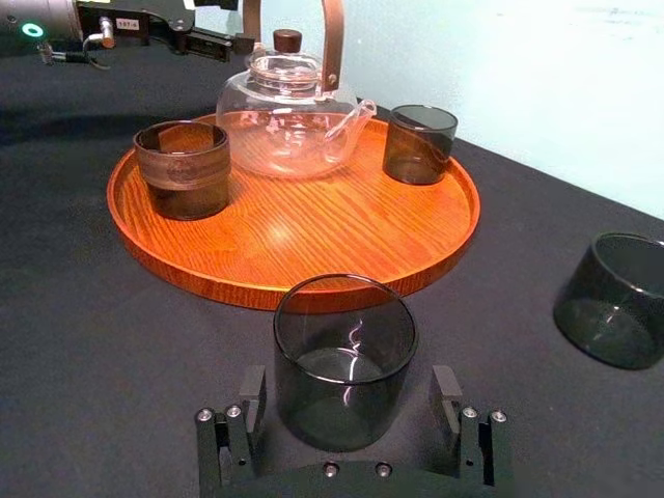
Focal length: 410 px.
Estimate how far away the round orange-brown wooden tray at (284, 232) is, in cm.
34.1
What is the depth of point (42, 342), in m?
0.232
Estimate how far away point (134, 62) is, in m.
0.691
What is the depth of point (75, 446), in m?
0.188
